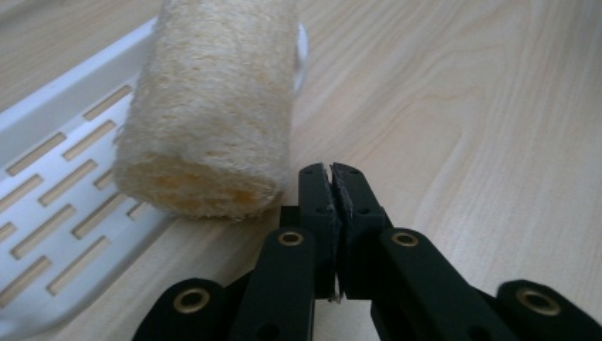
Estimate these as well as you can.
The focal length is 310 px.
**Question:** Depth reading at the point at (x=388, y=235)? Answer in inches. Roughly is fine. Answer in JSON.
**Answer:** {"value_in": 3}

**Question:** What's the range from the camera to the point at (x=87, y=186)? Answer in inches. Roughly is fine. Answer in JSON.
**Answer:** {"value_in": 4}

**Question:** For the point at (x=40, y=95) and the point at (x=307, y=260), how much farther from the camera is the first? Answer in inches. Roughly is fine. Answer in JSON.
**Answer:** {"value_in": 2}

**Question:** depth from camera for the point at (x=97, y=76)
Answer in inches. Roughly is fine. Answer in JSON.
**Answer:** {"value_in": 5}

**Question:** Check whether the point at (x=124, y=19) lies at a greater depth than the point at (x=156, y=202). Answer in JSON.
**Answer:** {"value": true}

**Question:** Estimate, in the real 3D scene, the distance from the point at (x=307, y=260) to the point at (x=124, y=19). Answer in inches. Roughly is fine. Answer in JSON.
**Answer:** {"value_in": 6}

